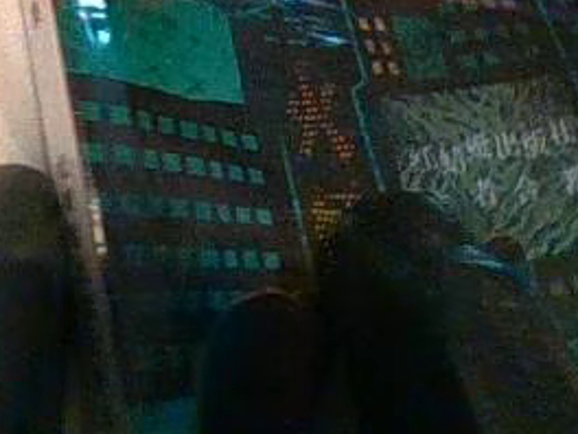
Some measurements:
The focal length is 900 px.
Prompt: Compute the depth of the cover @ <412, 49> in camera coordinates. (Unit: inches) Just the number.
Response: 4

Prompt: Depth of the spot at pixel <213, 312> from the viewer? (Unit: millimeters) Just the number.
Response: 91

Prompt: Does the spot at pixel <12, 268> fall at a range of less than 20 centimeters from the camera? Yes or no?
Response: yes

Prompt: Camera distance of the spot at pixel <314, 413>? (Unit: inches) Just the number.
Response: 4

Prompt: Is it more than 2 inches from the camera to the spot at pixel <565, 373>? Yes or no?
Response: yes

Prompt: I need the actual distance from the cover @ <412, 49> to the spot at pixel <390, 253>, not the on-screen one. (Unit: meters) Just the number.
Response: 0.04

